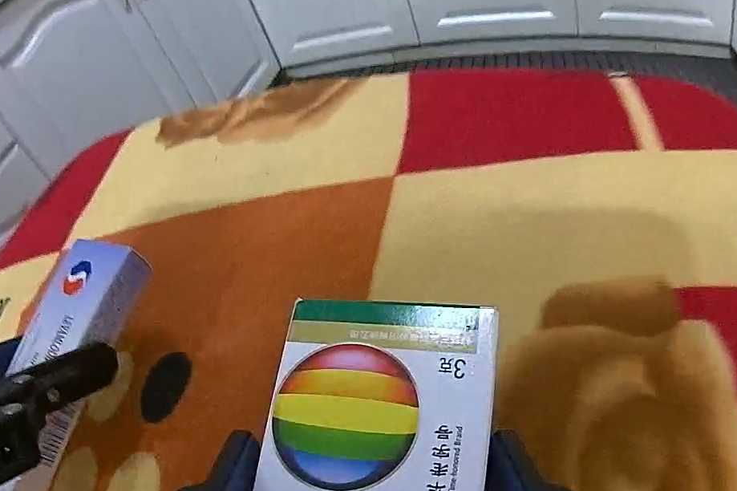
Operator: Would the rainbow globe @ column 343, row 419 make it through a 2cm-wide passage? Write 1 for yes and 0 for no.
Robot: 0
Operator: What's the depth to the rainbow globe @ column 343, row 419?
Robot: Looks like 0.104m.
